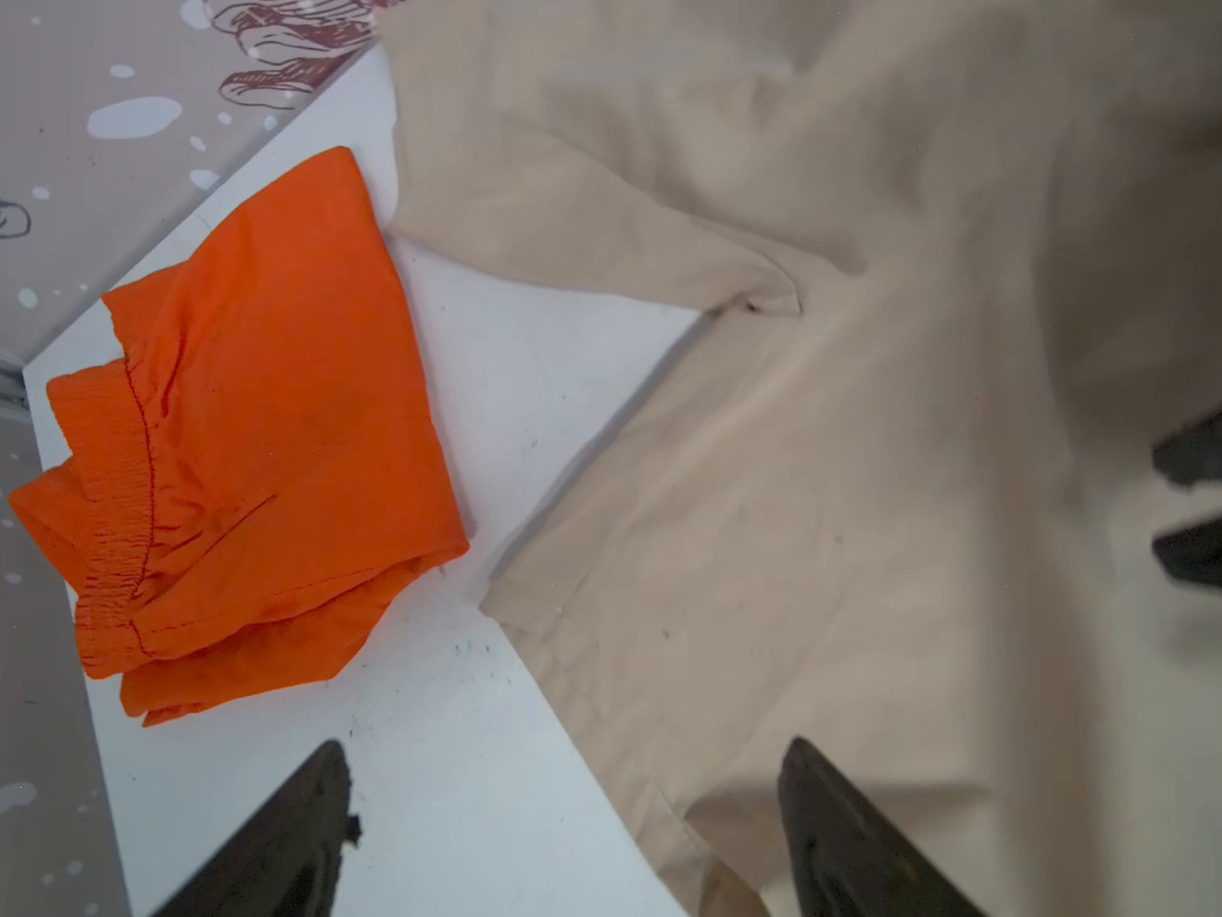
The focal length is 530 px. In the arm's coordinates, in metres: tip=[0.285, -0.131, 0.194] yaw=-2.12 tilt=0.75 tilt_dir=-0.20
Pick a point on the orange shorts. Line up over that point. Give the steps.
Orange shorts: pixel (245, 509)
Where the gripper would land: (667, 655)
Offset right in the picture ≈ -0.253 m
Offset up in the picture ≈ 0.077 m
Picture right, in the arm's axes = (cos(yaw), sin(yaw)) = (cos(-2.12), sin(-2.12)) = (-0.522, -0.853)
Picture up, in the arm's axes = (-sin(yaw), cos(yaw)) = (0.853, -0.522)
Move = offset right * picture right + offset up * picture up = -0.253 * (-0.522, -0.853) + 0.077 * (0.853, -0.522) = (0.198, 0.176) m
New position = tip + move = (0.285, -0.131) + (0.198, 0.176) = (0.483, 0.045) m
Length of the move = sqrt(0.198^2 + 0.176^2) = 0.265 m
Lined up before moving (within 0.02 m)? 0.265 >= 0.02, so no
